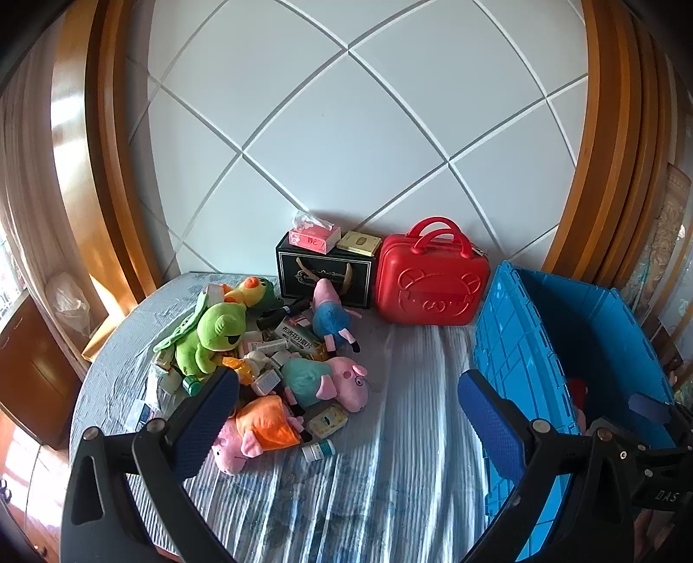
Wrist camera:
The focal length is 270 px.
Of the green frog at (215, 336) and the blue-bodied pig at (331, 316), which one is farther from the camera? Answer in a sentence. Between the blue-bodied pig at (331, 316) and the green frog at (215, 336), the object deeper in the scene is the blue-bodied pig.
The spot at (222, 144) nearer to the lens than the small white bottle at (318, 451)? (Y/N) N
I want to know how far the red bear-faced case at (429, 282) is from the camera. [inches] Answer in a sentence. Relative to the camera, the red bear-faced case at (429, 282) sits at a depth of 25.3 in.
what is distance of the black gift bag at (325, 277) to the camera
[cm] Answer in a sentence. The black gift bag at (325, 277) appears at a camera distance of 74.9 cm.
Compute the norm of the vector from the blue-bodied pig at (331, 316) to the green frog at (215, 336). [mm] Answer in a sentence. In the real scene, the blue-bodied pig at (331, 316) and the green frog at (215, 336) are separated by 276 mm, point to point.
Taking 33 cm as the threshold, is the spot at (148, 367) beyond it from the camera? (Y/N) Y
